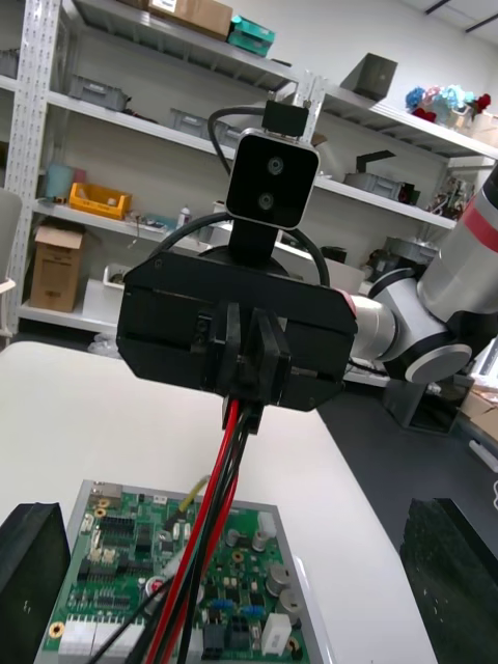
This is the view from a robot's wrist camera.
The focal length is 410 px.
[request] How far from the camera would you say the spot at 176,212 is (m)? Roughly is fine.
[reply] 2.7
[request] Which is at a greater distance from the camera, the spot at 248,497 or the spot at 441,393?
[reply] spot at 441,393
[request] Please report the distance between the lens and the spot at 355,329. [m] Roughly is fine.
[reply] 0.2
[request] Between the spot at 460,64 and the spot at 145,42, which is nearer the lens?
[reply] spot at 145,42
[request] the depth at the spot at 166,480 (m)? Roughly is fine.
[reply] 0.6
